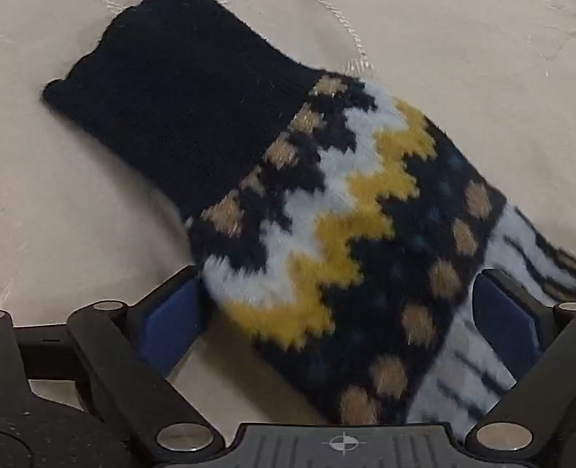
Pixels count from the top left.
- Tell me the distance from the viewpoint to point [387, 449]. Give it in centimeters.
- 6.3cm
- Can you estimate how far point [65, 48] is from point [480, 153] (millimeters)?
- 162mm
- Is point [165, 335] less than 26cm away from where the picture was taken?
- yes
